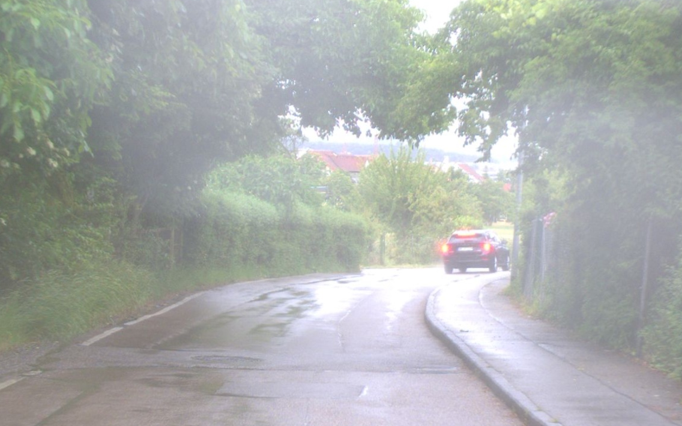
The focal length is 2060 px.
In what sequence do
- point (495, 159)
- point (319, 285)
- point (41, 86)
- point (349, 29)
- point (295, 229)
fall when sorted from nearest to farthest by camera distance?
point (41, 86) < point (495, 159) < point (349, 29) < point (295, 229) < point (319, 285)

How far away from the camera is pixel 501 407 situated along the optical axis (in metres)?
18.5

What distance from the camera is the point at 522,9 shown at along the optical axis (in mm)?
24588

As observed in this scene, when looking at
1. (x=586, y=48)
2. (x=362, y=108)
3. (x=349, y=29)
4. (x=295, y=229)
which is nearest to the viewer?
(x=586, y=48)

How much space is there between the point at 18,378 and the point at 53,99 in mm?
3363

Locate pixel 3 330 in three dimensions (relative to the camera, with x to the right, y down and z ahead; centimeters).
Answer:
(-341, 118, 2082)

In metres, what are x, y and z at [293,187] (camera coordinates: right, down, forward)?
(-1.23, -0.65, 52.78)

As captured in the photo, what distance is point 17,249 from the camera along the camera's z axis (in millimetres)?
24168

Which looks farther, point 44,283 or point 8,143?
point 44,283

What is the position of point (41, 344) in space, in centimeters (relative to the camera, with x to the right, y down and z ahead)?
(-332, 145, 2285)

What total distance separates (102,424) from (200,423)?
0.82 meters

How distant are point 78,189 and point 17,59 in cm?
720

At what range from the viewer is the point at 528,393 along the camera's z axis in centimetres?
1863

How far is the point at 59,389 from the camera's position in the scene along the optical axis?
63.3 feet

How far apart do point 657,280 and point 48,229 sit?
7.05 meters

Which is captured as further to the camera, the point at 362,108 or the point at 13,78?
the point at 362,108

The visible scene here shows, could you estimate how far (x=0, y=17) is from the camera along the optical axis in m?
18.6

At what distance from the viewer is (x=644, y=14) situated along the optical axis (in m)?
23.0

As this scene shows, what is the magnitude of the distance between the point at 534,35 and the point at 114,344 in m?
6.46

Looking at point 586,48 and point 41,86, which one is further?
point 586,48

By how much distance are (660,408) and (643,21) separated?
6.09 m

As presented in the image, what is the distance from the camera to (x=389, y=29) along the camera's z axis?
37.9m

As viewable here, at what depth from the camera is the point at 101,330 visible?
24.8 meters
